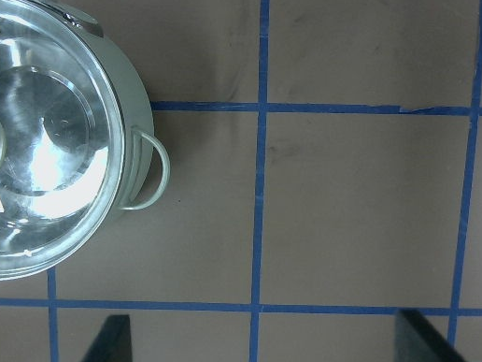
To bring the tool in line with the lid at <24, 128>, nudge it left.
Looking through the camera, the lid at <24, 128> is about 388 millimetres away.
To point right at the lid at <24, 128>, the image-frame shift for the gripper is up.
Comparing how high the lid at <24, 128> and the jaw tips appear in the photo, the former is higher.
